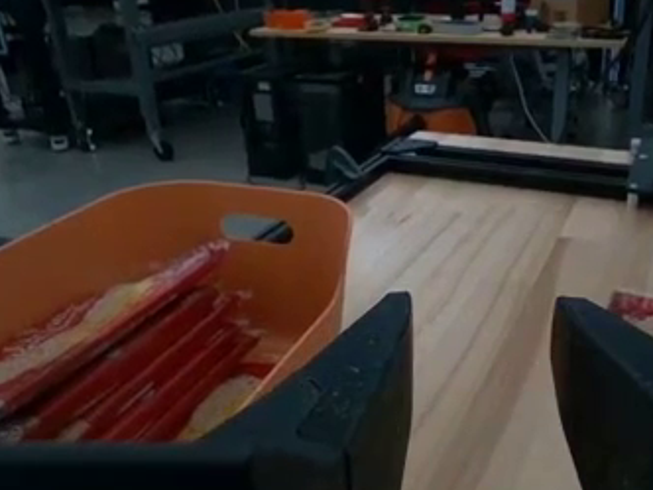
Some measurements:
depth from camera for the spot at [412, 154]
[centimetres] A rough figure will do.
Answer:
Roughly 84 cm.
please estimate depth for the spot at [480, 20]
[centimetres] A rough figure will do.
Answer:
Looks like 310 cm.
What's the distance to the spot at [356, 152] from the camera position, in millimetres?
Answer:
That's 3127 mm.
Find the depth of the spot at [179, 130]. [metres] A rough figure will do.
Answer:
The depth is 4.14 m.
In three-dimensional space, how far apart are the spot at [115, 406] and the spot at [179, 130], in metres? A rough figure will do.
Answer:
approx 3.95 m
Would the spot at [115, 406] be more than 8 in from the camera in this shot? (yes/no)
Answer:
yes
